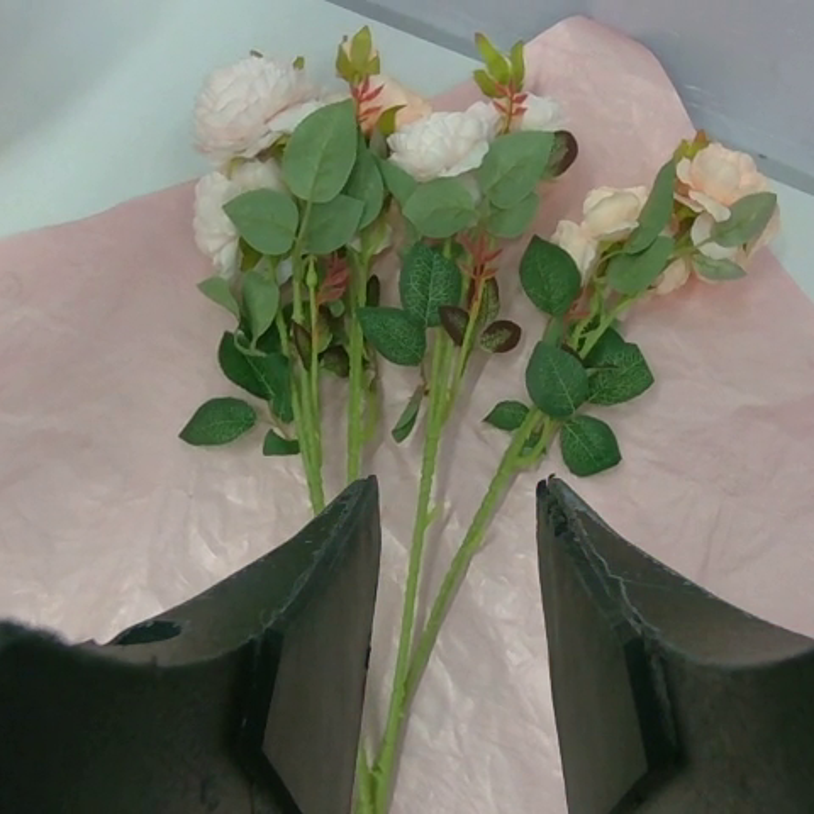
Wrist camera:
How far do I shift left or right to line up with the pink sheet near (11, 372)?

Left 24 cm.

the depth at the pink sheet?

40 cm.

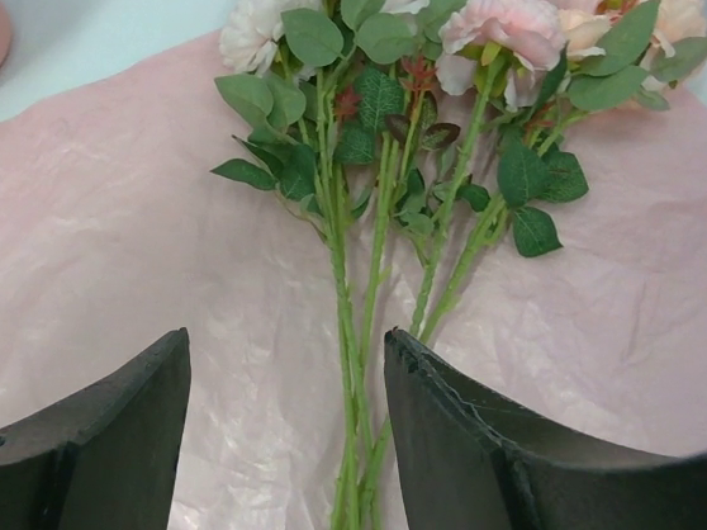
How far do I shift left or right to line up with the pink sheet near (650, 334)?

Right 20 cm.

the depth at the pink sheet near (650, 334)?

31 cm.

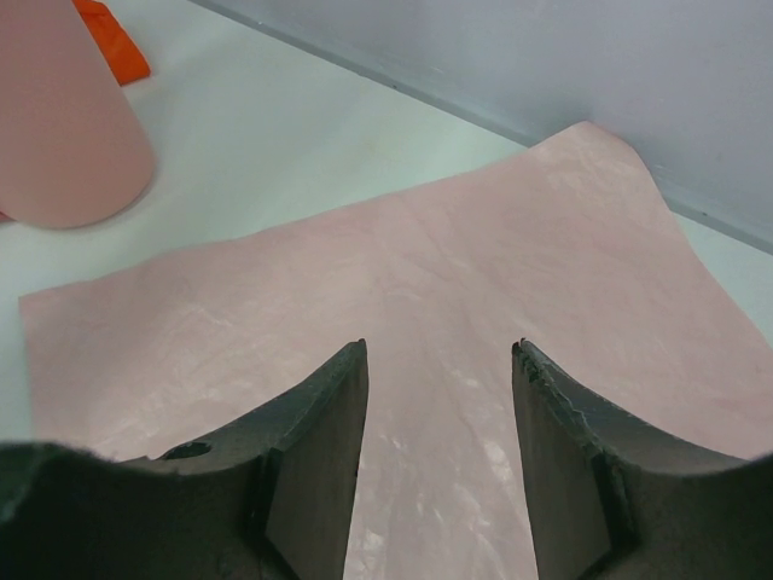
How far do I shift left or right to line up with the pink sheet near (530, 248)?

Right 8 cm.

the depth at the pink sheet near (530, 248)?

46 cm.

